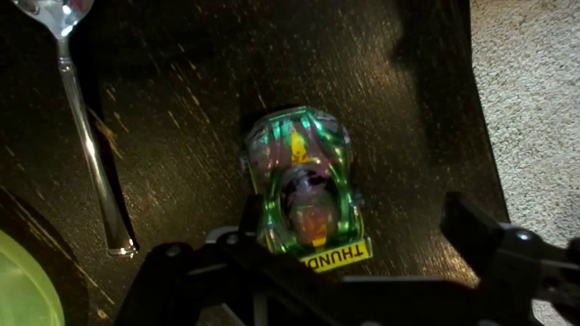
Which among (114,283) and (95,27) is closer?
(95,27)

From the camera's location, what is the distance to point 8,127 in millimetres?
171

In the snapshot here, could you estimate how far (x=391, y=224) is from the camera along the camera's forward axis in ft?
0.737

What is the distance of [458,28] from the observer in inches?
7.35

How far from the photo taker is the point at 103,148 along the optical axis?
0.181 m

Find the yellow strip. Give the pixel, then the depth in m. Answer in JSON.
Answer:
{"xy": [342, 254], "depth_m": 0.156}

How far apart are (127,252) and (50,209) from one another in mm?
49

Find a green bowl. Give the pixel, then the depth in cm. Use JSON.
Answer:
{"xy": [27, 290], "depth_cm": 20.0}

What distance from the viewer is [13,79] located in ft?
0.538

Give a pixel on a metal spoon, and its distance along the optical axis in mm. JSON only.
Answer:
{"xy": [87, 140], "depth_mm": 171}

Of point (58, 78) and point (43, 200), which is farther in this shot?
point (43, 200)

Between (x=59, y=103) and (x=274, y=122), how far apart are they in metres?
0.112

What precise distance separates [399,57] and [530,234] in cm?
11.3

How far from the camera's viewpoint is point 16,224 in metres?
0.189

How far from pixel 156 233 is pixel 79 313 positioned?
0.077 m

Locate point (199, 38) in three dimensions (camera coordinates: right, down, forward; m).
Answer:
(-0.047, -0.064, 0.169)

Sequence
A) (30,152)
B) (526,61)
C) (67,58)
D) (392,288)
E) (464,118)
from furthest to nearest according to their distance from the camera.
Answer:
(526,61) > (464,118) > (30,152) > (67,58) > (392,288)

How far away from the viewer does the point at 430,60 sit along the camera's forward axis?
19.1 cm

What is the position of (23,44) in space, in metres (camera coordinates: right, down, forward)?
(-0.129, -0.058, 0.160)

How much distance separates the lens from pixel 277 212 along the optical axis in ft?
0.517

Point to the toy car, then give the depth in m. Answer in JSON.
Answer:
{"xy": [310, 180], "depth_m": 0.154}
